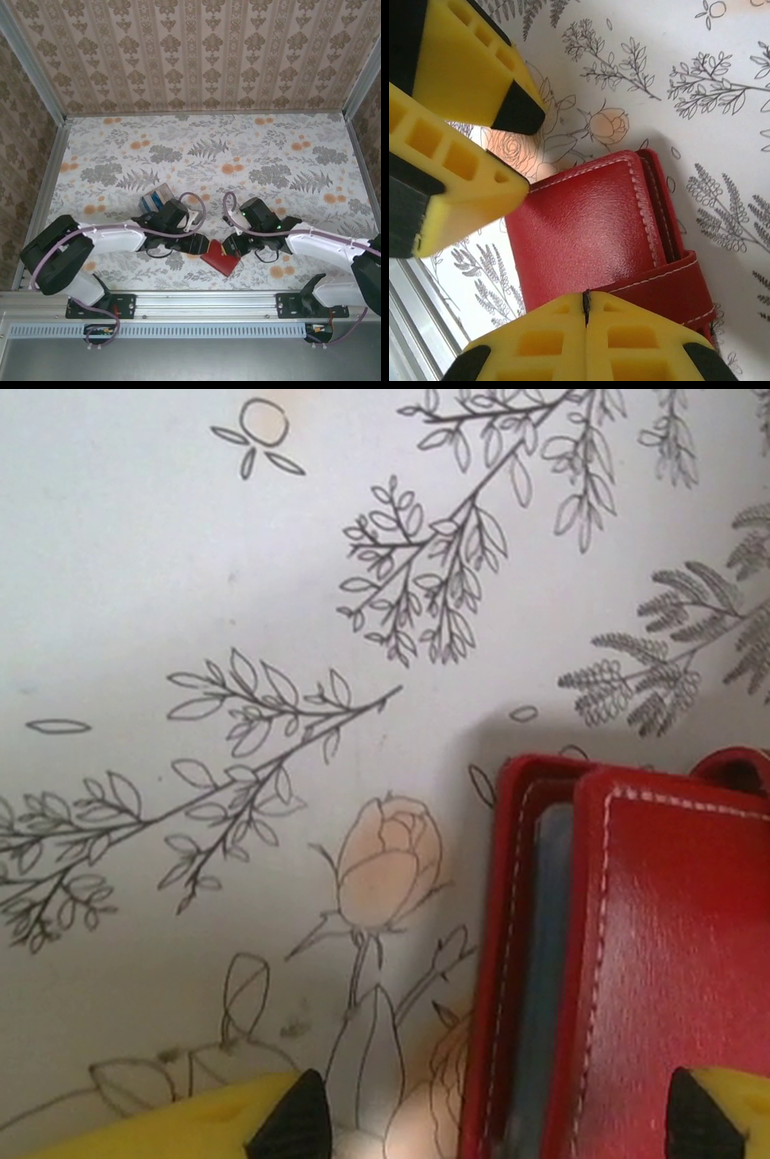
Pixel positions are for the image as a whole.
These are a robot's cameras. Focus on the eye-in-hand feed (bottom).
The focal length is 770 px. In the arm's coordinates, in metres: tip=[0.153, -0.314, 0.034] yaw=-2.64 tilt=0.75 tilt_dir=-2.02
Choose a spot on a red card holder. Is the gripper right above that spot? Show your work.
Red card holder: at (698, 999)
Spot straight below the gripper: (413, 1056)
Gap right in the picture ≈ 0.036 m
Gap up in the picture ≈ 0.007 m
Picture right, in the arm's axes = (cos(yaw), sin(yaw)) = (cos(-2.64), sin(-2.64)) = (-0.877, -0.481)
Picture up, in the arm's axes = (-sin(yaw), cos(yaw)) = (0.481, -0.877)
Move = gap right * picture right + gap up * picture up = 0.036 * (-0.877, -0.481) + 0.007 * (0.481, -0.877) = (-0.028, -0.023) m
Goal = tip + move = (0.153, -0.314) + (-0.028, -0.023) = (0.125, -0.337) m
Length of the move = sqrt((-0.028)^2 + (-0.023)^2) = 0.036 m
Lined up (within 0.02 m)? 0.036 >= 0.02, so no
